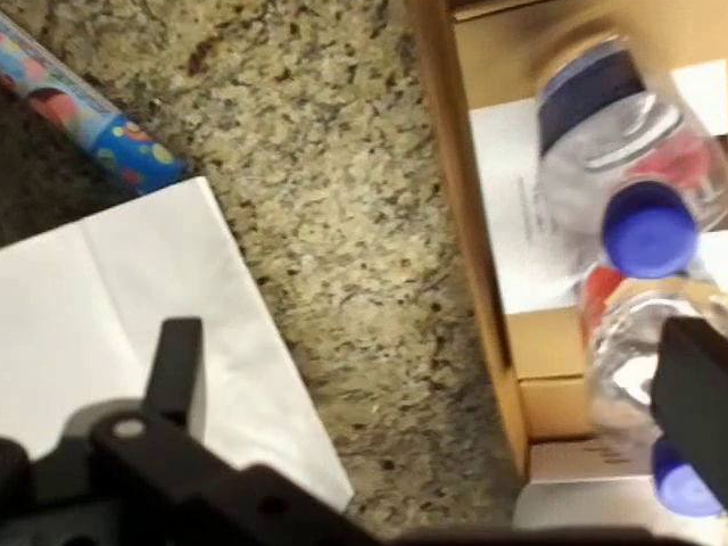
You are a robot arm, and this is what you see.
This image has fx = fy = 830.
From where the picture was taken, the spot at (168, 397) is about 12.6 cm away.
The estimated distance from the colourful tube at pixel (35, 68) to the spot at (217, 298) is 18.7 cm.
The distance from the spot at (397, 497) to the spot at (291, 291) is 18.0 cm.
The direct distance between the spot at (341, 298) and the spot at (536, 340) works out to 13.0 cm.
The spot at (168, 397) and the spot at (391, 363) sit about 45.8 cm from each other.
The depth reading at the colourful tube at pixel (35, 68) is 50.3 cm.
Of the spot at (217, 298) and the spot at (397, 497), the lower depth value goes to the spot at (217, 298).
